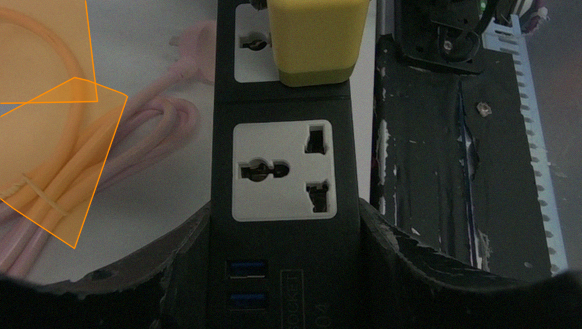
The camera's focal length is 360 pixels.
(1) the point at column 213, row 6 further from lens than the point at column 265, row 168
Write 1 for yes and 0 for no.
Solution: 1
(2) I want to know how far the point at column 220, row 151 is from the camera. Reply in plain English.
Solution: The distance between the lens and the point at column 220, row 151 is 4.7 in.
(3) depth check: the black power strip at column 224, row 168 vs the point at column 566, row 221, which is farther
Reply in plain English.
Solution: Of the black power strip at column 224, row 168 and the point at column 566, row 221, the more remote from the camera is the point at column 566, row 221.
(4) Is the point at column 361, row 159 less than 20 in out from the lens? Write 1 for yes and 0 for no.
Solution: 1
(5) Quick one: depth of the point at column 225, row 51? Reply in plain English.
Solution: The camera is separated from the point at column 225, row 51 by 5.0 in.
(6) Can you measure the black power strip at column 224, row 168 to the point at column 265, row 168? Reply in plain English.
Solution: The actual distance between the black power strip at column 224, row 168 and the point at column 265, row 168 is close to 0.5 in.
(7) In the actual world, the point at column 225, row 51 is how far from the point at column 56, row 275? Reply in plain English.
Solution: The straight-line distance between the point at column 225, row 51 and the point at column 56, row 275 is 5.6 in.
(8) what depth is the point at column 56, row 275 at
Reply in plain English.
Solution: The point at column 56, row 275 has a depth from the camera of 6.9 in.
